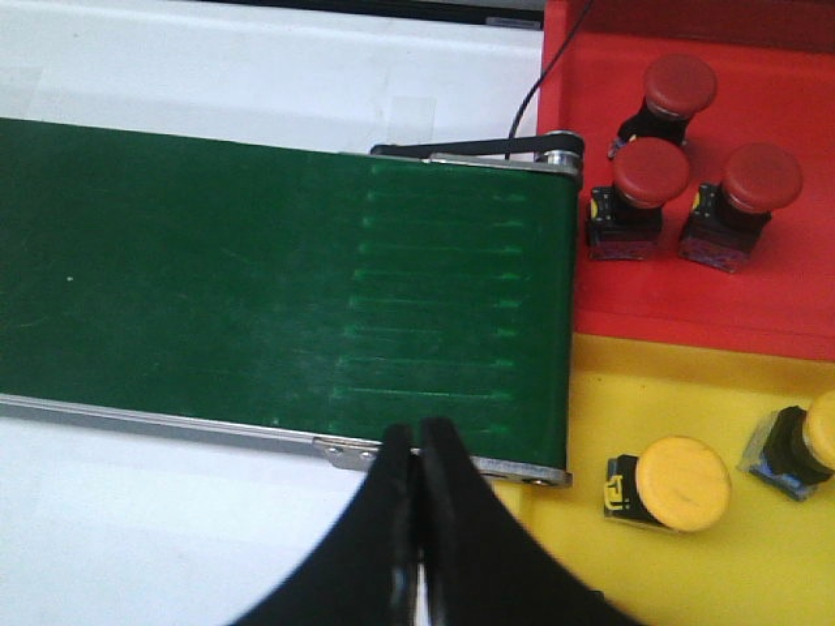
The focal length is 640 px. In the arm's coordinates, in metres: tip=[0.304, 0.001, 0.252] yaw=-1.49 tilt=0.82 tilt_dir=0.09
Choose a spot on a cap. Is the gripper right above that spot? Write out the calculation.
Cap: pixel (683, 479)
Going straight down, the gripper lands at: (436, 568)
Gap right in the picture ≈ 0.102 m
Gap up in the picture ≈ 0.027 m
Picture right, in the arm's axes = (cos(yaw), sin(yaw)) = (cos(-1.49), sin(-1.49)) = (0.081, -0.997)
Picture up, in the arm's axes = (-sin(yaw), cos(yaw)) = (0.997, 0.081)
Move = gap right × picture right + gap up × picture up = 0.102 × (0.081, -0.997) + 0.027 × (0.997, 0.081) = (0.035, -0.100) m
New position = tip + move = (0.304, 0.001) + (0.035, -0.100) = (0.339, -0.099) m
Length of the move = √(0.035² + (-0.100)²) = 0.106 m
Lined up (within 0.02 m)? 0.106 ≥ 0.02, so no
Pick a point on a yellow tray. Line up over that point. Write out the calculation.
Yellow tray: pixel (761, 567)
Going straight down, the gripper lands at: (436, 568)
Gap right in the picture ≈ 0.159 m
Gap up in the picture ≈ -0.002 m
Picture right, in the arm's axes = (cos(yaw), sin(yaw)) = (cos(-1.49), sin(-1.49)) = (0.081, -0.997)
Picture up, in the arm's axes = (-sin(yaw), cos(yaw)) = (0.997, 0.081)
Move = gap right × picture right + gap up × picture up = 0.159 × (0.081, -0.997) + (-0.002) × (0.997, 0.081) = (0.011, -0.159) m
New position = tip + move = (0.304, 0.001) + (0.011, -0.159) = (0.315, -0.158) m
Length of the move = √(0.011² + (-0.159)²) = 0.159 m
Lined up to begin with (within 0.02 m)? 0.159 ≥ 0.02, so no
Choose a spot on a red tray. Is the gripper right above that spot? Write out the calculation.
Red tray: pixel (773, 307)
Going straight down, the gripper lands at: (436, 568)
Gap right in the picture ≈ 0.197 m
Gap up in the picture ≈ 0.136 m
Picture right, in the arm's axes = (cos(yaw), sin(yaw)) = (cos(-1.49), sin(-1.49)) = (0.081, -0.997)
Picture up, in the arm's axes = (-sin(yaw), cos(yaw)) = (0.997, 0.081)
Move = gap right × picture right + gap up × picture up = 0.197 × (0.081, -0.997) + 0.136 × (0.997, 0.081) = (0.152, -0.185) m
New position = tip + move = (0.304, 0.001) + (0.152, -0.185) = (0.456, -0.184) m
Length of the move = √(0.152² + (-0.185)²) = 0.239 m
Lined up (within 0.02 m)? 0.239 ≥ 0.02, so no
